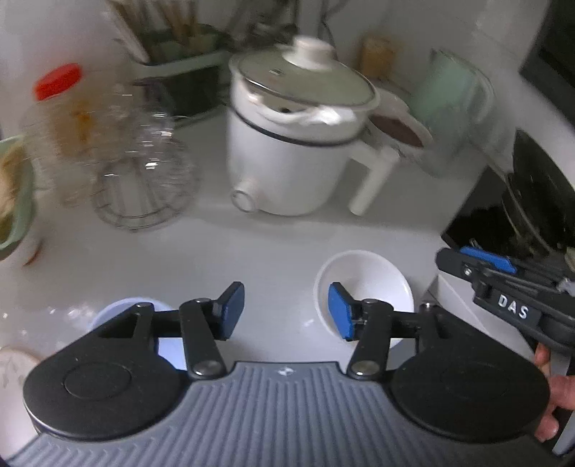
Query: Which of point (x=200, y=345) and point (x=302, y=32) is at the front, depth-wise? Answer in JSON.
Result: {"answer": "point (x=200, y=345)"}
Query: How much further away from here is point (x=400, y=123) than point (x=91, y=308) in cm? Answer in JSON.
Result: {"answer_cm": 27.9}
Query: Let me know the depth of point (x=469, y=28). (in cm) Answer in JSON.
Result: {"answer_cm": 51.8}
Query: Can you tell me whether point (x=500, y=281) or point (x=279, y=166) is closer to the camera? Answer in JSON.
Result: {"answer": "point (x=500, y=281)"}
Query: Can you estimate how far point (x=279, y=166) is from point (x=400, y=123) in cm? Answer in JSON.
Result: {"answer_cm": 37.5}
